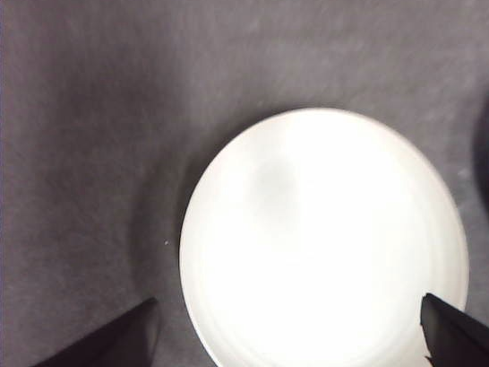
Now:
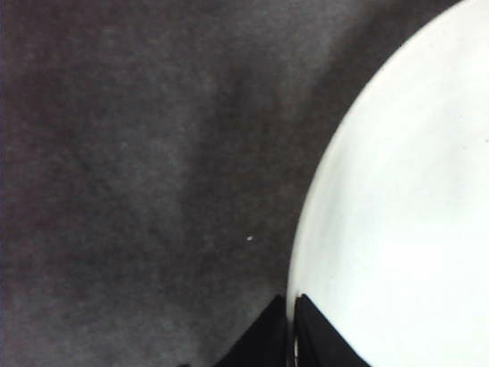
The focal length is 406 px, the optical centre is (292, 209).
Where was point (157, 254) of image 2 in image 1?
[116, 252]
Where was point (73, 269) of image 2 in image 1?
[72, 261]
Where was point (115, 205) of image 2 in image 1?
[95, 228]
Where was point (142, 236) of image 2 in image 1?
[109, 243]
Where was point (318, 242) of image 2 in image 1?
[199, 237]
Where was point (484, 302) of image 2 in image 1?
[304, 273]
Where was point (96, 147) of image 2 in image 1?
[86, 200]
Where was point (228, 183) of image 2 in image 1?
[153, 214]
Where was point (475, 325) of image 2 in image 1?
[300, 287]
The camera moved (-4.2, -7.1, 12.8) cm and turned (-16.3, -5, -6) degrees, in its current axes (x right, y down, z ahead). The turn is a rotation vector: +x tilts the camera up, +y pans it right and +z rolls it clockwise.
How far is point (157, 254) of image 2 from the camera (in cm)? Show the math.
In image 1: (116, 252)
Lens distortion: small
Corrected for the turn = (116, 252) rotated by (16.3, 5, 6) degrees = (157, 120)
Parallax in y = 120 - 254 = -134 px
Pixels from centre = 120 - 209 = -89 px
Depth = (focal length * move down - pixels from centre * move ahead) / parallax = (406 * (-7.1) - (-89) * 12.8) / (-134) = (-2882.6 - (-1139.2)) / (-134) = -1743.4 / (-134) = 13.0 cm
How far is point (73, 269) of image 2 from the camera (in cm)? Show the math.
In image 1: (72, 261)
Lens distortion: small
Corrected for the turn = (72, 261) rotated by (16.3, 5, 6) degrees = (116, 124)
Parallax in y = 124 - 269 = -145 px
Pixels from centre = 124 - 209 = -85 px
Depth = (focal length * move down - pixels from centre * move ahead) / parallax = (406 * (-7.1) - (-85) * 12.8) / (-145) = (-2882.6 - (-1088)) / (-145) = -1794.6 / (-145) = 12.4 cm
